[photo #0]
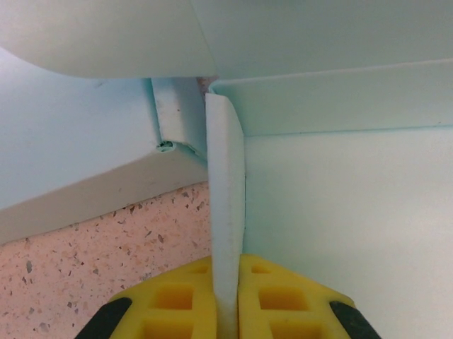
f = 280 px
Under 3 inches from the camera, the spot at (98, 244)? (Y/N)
N
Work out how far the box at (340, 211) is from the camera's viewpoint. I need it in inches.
3.9 inches
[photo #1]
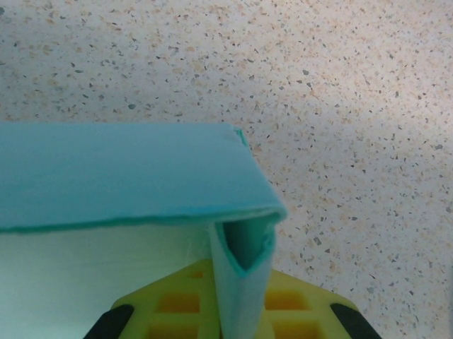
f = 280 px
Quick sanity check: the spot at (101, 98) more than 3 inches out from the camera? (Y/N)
Y
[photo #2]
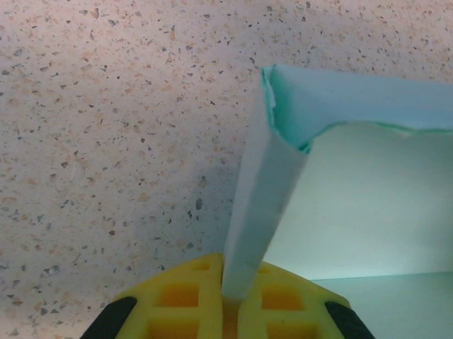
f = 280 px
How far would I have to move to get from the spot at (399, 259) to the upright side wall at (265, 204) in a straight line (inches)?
5.3 inches
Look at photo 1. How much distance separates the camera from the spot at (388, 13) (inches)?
8.5 inches
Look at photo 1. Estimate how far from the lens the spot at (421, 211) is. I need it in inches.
6.8 inches
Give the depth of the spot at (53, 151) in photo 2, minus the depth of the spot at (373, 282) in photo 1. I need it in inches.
-1.0 inches
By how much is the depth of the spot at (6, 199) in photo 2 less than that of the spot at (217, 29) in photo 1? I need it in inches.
2.0 inches
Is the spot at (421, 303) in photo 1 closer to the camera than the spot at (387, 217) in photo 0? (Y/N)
N
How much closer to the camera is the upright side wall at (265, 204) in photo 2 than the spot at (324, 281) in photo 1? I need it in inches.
3.6 inches
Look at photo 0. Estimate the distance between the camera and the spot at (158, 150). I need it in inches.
2.9 inches
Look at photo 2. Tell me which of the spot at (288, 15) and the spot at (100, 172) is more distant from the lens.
the spot at (288, 15)
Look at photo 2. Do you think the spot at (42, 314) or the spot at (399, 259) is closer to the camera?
the spot at (42, 314)
